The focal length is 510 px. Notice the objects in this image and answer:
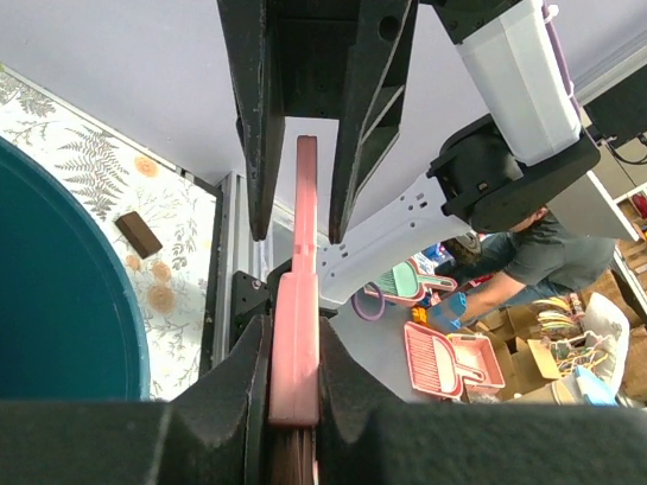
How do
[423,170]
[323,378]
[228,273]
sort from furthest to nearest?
[423,170], [228,273], [323,378]

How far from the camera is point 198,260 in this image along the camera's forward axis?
2.341ft

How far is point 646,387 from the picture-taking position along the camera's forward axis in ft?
10.512

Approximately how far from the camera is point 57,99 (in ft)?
2.444

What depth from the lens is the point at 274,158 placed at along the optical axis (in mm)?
210

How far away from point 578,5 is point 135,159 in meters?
0.657

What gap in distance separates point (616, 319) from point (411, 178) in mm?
2595

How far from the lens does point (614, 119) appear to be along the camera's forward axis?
89.3 cm

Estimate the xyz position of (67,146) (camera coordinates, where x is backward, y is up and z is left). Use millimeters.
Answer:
(-645, 124, 331)

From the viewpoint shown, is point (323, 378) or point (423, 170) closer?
point (323, 378)

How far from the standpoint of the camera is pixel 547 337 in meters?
3.069

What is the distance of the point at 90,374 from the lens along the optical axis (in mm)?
262

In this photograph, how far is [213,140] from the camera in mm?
839

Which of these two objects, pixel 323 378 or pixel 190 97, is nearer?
pixel 323 378

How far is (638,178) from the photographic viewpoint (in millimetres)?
3945

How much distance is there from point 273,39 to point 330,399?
6.33 inches

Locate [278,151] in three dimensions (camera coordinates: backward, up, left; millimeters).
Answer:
(-218, 39, 19)

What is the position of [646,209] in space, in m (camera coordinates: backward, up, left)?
(-3.738, 0.236, -2.309)

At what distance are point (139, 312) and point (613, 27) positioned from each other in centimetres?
79.1

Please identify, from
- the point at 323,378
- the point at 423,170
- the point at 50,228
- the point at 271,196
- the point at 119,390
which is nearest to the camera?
the point at 323,378

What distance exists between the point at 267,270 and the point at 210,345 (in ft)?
0.637

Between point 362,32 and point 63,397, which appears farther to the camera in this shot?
point 63,397

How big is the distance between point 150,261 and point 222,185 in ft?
0.901
